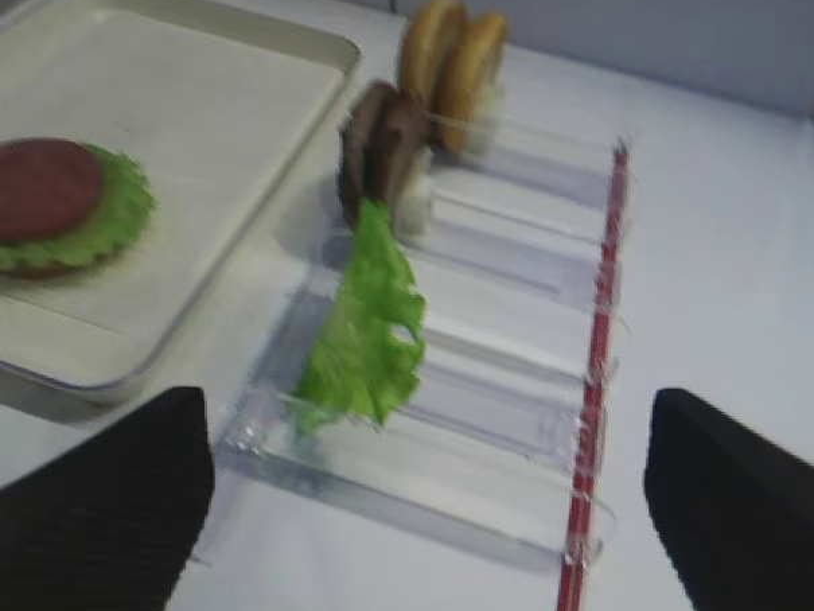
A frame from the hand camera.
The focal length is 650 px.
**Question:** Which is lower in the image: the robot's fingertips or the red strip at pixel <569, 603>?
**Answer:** the red strip at pixel <569, 603>

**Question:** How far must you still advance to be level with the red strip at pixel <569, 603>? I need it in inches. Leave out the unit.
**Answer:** 5.0

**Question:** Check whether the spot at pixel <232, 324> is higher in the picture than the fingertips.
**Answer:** yes

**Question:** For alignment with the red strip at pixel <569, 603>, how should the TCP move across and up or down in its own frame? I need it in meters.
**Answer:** right by 0.063 and down by 0.172

